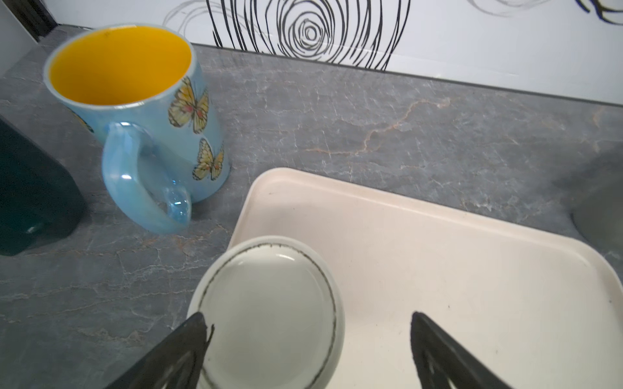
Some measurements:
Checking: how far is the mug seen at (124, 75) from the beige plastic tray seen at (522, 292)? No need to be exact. 40 cm
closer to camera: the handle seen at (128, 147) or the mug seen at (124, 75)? the handle
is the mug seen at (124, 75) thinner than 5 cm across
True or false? false
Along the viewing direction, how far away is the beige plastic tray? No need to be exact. 21 cm
